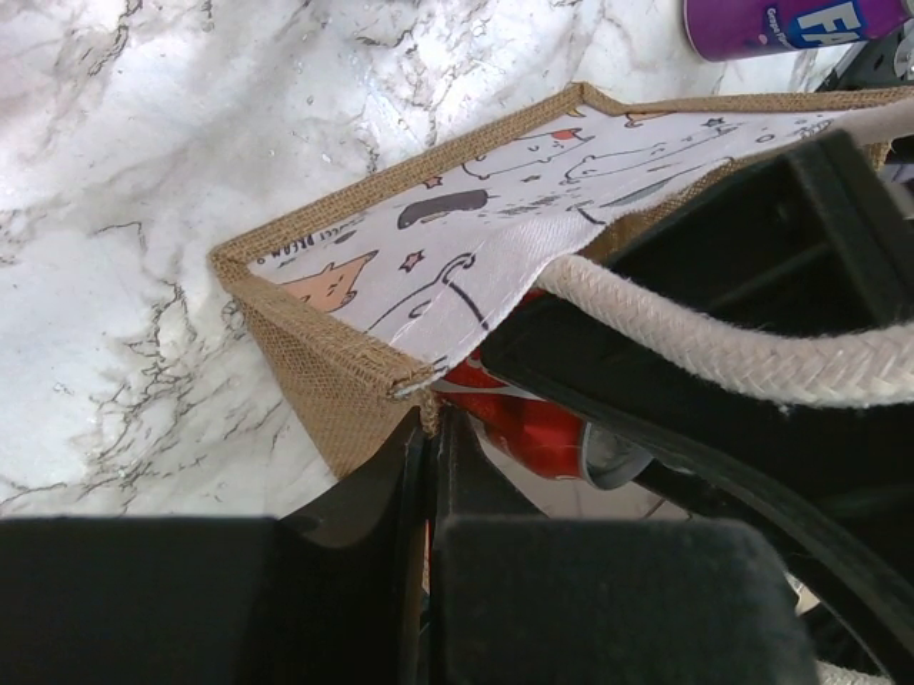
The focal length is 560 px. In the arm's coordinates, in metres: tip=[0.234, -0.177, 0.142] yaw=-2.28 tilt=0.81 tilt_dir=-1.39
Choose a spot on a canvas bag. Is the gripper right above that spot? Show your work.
Canvas bag: pixel (344, 363)
Spot straight below the gripper: (286, 327)
Offset right in the image ~ -0.023 m (as if seen from straight overhead; perspective puts the point's pixel right of the landing spot)
Offset up in the image ~ 0.019 m (as if seen from straight overhead; perspective puts the point's pixel below the landing spot)
Image right, in the arm's axes = (cos(yaw), sin(yaw)) = (cos(-2.28), sin(-2.28)) = (-0.651, -0.759)
Image up, in the arm's axes = (-sin(yaw), cos(yaw)) = (0.759, -0.651)
Move = offset right * image right + offset up * image up = -0.023 * (-0.651, -0.759) + 0.019 * (0.759, -0.651) = (0.029, 0.005) m
Target = tip + move = (0.234, -0.177) + (0.029, 0.005) = (0.263, -0.172) m
Distance to move = sqrt(0.029**2 + 0.005**2) = 0.029 m
Lined up (within 0.02 m)? 0.029 >= 0.02, so no
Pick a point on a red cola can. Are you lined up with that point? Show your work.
Red cola can: pixel (531, 428)
Spot straight below the gripper: (286, 327)
Offset right in the image ~ 0.021 m
Offset up in the image ~ -0.003 m
Image right, in the arm's axes = (cos(yaw), sin(yaw)) = (cos(-2.28), sin(-2.28)) = (-0.651, -0.759)
Image up, in the arm's axes = (-sin(yaw), cos(yaw)) = (0.759, -0.651)
Move = offset right * image right + offset up * image up = 0.021 * (-0.651, -0.759) + (-0.003) * (0.759, -0.651) = (-0.016, -0.014) m
Target = tip + move = (0.234, -0.177) + (-0.016, -0.014) = (0.218, -0.191) m
Distance to move = sqrt((-0.016)**2 + (-0.014)**2) = 0.021 m
Lined up (within 0.02 m)? 0.021 >= 0.02, so no
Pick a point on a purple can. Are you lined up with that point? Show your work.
Purple can: pixel (729, 29)
Spot straight below the gripper: (286, 327)
Offset right in the image ~ 0.253 m
Offset up in the image ~ 0.147 m
Image right, in the arm's axes = (cos(yaw), sin(yaw)) = (cos(-2.28), sin(-2.28)) = (-0.651, -0.759)
Image up, in the arm's axes = (-sin(yaw), cos(yaw)) = (0.759, -0.651)
Move = offset right * image right + offset up * image up = 0.253 * (-0.651, -0.759) + 0.147 * (0.759, -0.651) = (-0.053, -0.288) m
Target = tip + move = (0.234, -0.177) + (-0.053, -0.288) = (0.181, -0.465) m
Distance to move = sqrt((-0.053)**2 + (-0.288)**2) = 0.293 m
Lined up (within 0.02 m)? 0.293 >= 0.02, so no
